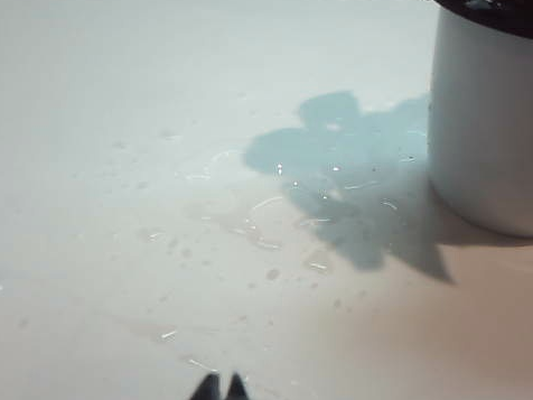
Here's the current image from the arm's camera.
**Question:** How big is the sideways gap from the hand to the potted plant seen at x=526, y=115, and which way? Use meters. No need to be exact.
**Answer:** right: 0.12 m

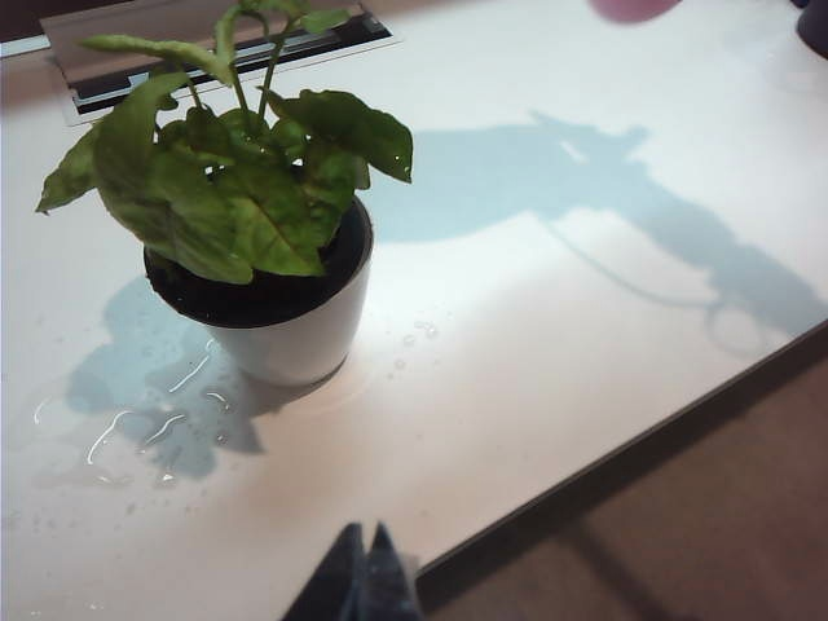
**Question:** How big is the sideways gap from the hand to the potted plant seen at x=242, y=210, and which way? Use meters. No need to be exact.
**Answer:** left: 0.07 m

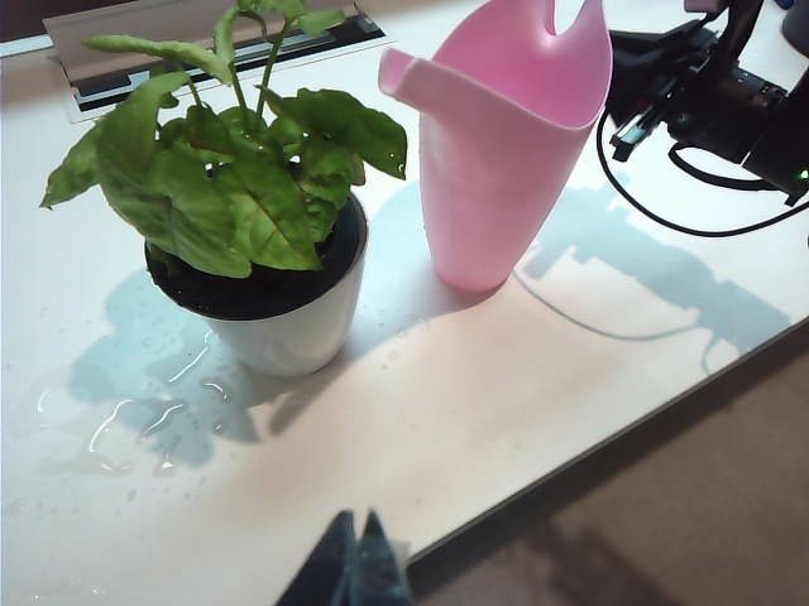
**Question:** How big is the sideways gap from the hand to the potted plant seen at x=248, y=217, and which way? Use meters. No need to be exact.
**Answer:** left: 0.07 m

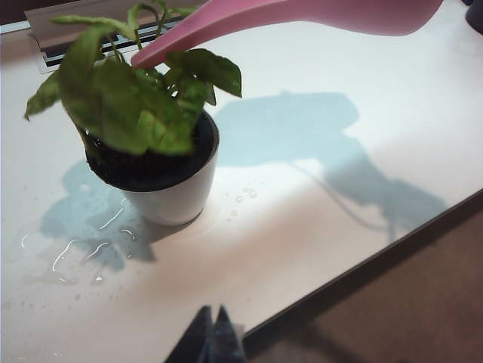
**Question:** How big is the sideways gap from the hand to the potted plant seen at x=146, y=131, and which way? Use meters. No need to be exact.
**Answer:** left: 0.07 m

